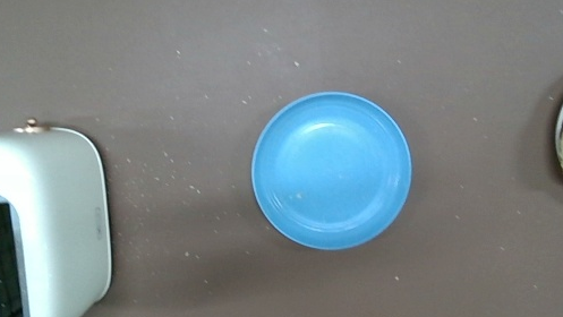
A person stands in front of the camera, facing it. Which of their hands, left or right, is farther from the toaster?
Left.
Turning the camera which way, left or right, would fail to move the toaster toward the centre of the frame?
Right.
